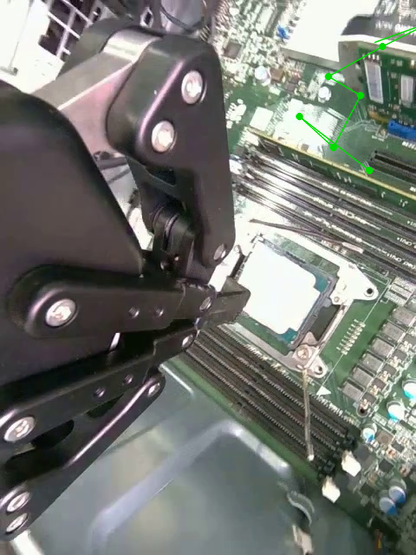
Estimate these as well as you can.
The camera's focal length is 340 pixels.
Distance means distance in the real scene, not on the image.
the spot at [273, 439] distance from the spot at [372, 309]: 0.106 meters
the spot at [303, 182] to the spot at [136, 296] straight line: 0.168 meters
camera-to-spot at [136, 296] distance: 0.080 meters
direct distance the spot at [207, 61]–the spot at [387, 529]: 0.247 meters
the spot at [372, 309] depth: 0.198 meters
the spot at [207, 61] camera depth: 0.068 meters
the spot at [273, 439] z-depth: 0.225 meters
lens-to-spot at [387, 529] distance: 0.193 meters
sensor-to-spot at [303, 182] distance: 0.216 meters
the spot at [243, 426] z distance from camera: 0.236 meters
